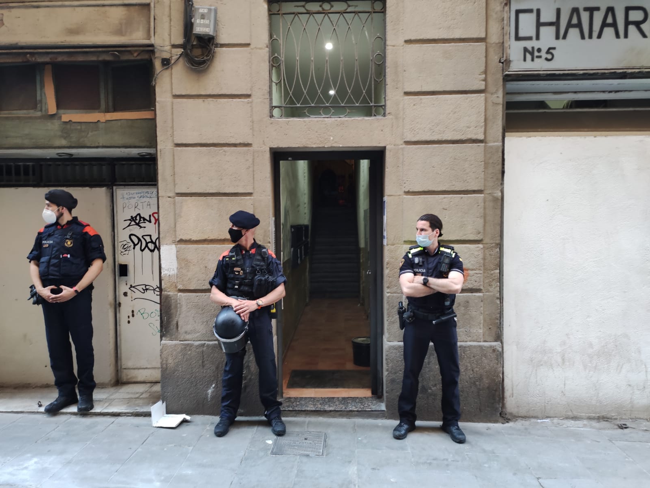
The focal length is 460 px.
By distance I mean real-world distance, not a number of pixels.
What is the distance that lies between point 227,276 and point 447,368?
2229mm

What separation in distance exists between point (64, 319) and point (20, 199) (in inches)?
67.0

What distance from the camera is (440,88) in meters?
4.64

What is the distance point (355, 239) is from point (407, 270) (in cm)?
1032

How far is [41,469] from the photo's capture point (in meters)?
3.75

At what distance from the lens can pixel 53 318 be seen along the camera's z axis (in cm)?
483

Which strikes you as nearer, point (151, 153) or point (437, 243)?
point (437, 243)

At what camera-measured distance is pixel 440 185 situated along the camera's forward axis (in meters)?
4.66

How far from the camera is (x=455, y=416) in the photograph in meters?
4.35

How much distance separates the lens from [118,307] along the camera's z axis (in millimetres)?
5590

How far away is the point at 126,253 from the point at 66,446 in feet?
7.24

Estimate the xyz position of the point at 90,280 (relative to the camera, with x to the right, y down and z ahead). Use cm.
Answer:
(-246, 38, 483)

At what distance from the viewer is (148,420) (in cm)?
472

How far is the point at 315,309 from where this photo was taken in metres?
10.0

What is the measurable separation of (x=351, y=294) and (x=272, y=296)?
7491mm

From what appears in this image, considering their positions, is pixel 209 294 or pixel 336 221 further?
pixel 336 221

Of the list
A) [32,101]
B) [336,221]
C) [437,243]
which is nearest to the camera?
[437,243]

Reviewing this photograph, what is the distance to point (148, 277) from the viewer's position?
18.3 feet

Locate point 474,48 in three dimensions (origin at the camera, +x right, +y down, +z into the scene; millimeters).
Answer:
(1491, -1952, 4609)

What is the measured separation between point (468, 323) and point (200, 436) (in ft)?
9.29

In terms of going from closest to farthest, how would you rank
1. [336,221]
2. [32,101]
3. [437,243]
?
[437,243] → [32,101] → [336,221]

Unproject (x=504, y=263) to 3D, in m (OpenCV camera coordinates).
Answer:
(1.86, 0.21, 4.77)

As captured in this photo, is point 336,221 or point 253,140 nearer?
point 253,140
